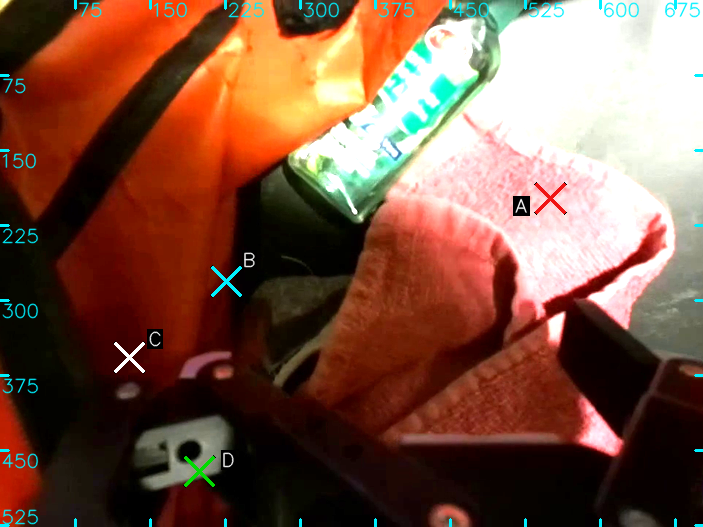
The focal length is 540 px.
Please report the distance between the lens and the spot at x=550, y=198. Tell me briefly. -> I'd estimate 200 millimetres.
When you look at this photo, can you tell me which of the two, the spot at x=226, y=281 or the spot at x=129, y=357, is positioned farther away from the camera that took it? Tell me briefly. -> Probably the spot at x=226, y=281.
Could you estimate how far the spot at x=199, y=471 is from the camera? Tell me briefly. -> It's roughly 113 millimetres from the lens.
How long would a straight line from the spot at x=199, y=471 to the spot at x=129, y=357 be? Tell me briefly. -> Just about 81 millimetres.
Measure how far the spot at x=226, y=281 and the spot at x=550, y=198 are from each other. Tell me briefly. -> roughly 127 millimetres
